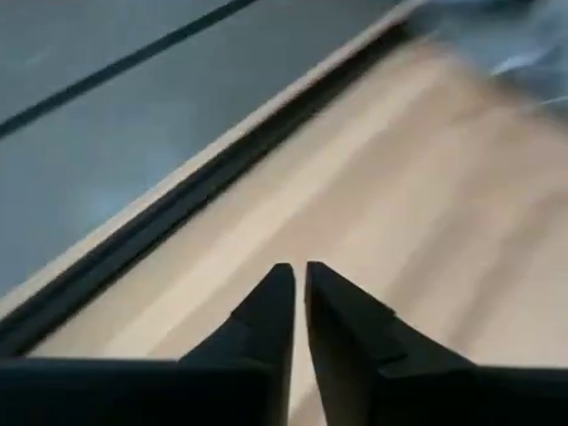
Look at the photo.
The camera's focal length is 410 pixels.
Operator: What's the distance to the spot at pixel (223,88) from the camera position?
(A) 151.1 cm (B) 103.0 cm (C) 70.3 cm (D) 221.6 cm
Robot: A
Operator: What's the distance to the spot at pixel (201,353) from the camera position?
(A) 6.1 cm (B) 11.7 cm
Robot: A
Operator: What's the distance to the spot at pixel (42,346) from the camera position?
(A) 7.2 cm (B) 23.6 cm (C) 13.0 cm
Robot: B
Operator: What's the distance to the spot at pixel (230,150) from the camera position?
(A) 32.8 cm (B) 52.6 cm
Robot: A
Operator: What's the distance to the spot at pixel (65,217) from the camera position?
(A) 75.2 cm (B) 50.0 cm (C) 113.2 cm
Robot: C
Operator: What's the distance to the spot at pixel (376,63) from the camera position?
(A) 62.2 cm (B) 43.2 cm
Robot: B
